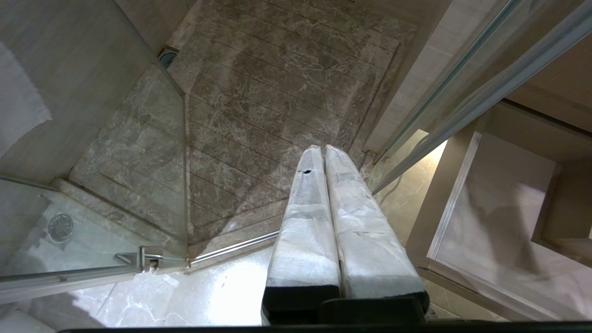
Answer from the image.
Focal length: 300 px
What's the distance from my viewpoint to the spot at pixel (285, 135)? Reply in plain English.
Along the camera's viewing axis, the spot at pixel (285, 135) is 101.6cm out.
what depth is the spot at pixel (448, 200) at
Reply in plain English.
The depth of the spot at pixel (448, 200) is 59.3cm.
How far into the scene is the spot at pixel (330, 133), counting from the camera? Reply in plain English.
The image puts the spot at pixel (330, 133) at a depth of 102.0cm.
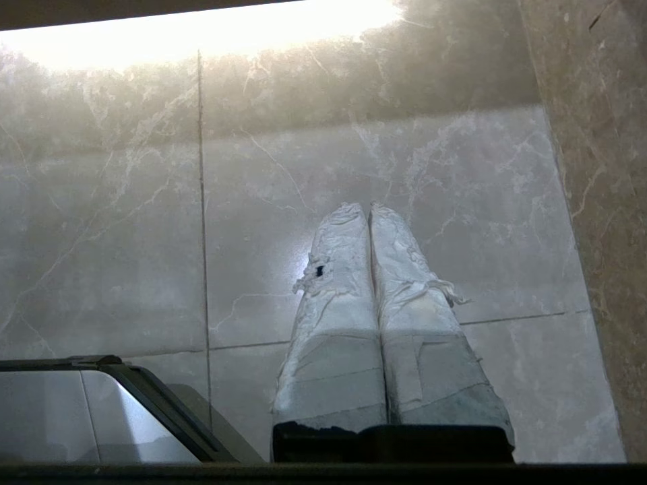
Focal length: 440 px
What's the distance from my viewpoint to the spot at pixel (139, 223)? Reply in plain English.
Along the camera's viewing axis, the spot at pixel (139, 223) is 68.9cm out.
what depth is the spot at pixel (280, 83) at
Reply in plain English.
The depth of the spot at pixel (280, 83) is 73.4cm.
How far into the scene is the spot at pixel (366, 67), counting from the camera? Reply in plain English.
The image puts the spot at pixel (366, 67) at a depth of 73.5cm.
